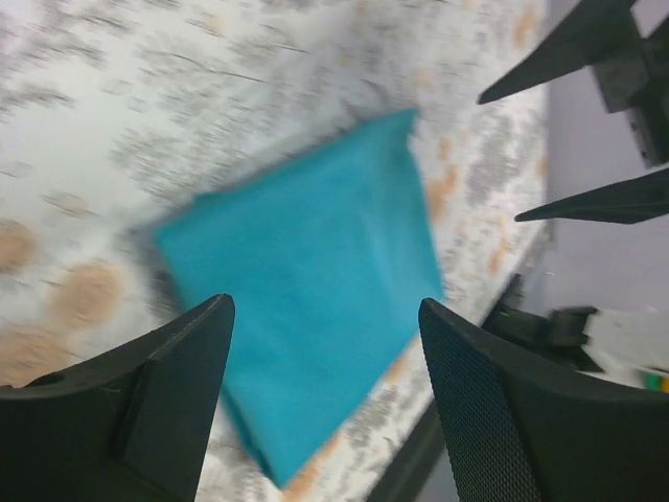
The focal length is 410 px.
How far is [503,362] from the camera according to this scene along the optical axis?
0.085 m

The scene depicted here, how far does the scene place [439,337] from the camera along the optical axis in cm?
12.1

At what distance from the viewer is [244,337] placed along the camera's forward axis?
23.5 centimetres

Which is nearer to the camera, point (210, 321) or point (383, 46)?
point (210, 321)

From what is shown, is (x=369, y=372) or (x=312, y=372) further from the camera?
(x=369, y=372)

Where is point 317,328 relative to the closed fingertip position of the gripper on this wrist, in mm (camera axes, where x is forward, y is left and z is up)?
(130, 5, -32)

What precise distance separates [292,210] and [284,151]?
0.049 m

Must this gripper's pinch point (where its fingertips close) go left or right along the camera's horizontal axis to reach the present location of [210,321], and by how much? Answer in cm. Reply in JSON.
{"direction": "left", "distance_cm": 3.4}

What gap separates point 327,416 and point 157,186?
0.631ft

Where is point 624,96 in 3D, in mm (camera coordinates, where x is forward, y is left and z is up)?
(257, -189, 100)

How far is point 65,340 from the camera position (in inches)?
7.33

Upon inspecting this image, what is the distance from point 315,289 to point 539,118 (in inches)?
21.80

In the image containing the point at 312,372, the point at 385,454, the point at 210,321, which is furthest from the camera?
the point at 385,454

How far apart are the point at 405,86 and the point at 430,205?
4.83 inches

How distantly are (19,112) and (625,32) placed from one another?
12.54 inches

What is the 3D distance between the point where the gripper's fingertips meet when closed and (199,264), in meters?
0.084

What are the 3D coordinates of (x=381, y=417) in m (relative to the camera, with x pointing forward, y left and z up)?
(0.420, -0.056, -0.167)

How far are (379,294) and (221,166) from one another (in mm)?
155

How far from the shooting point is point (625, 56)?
24.6 centimetres

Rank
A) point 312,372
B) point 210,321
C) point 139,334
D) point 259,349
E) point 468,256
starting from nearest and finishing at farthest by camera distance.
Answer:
point 210,321
point 139,334
point 259,349
point 312,372
point 468,256

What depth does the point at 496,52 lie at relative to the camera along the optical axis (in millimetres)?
475

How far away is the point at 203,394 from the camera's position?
0.118 metres

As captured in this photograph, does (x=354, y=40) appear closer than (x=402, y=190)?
Yes

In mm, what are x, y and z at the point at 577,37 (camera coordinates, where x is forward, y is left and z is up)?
(238, -148, 128)

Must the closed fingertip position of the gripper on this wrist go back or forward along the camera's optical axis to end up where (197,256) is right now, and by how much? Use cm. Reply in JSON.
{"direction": "forward", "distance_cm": 5.3}

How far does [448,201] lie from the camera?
0.449 meters

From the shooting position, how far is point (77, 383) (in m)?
0.071
